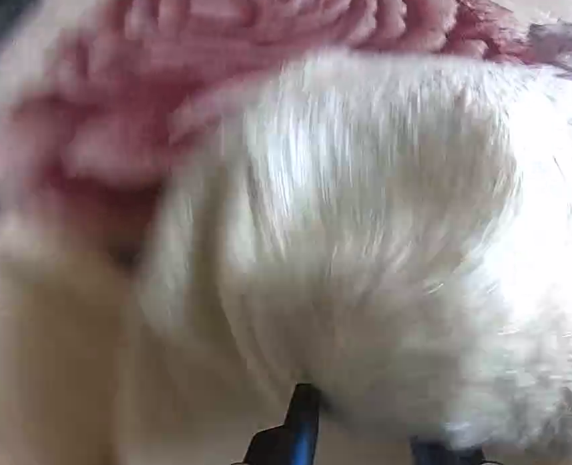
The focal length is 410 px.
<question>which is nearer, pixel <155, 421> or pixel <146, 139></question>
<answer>pixel <155, 421></answer>
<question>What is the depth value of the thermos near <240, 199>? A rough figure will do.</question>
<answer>not found</answer>
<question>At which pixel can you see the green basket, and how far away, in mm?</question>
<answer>not in the image</answer>
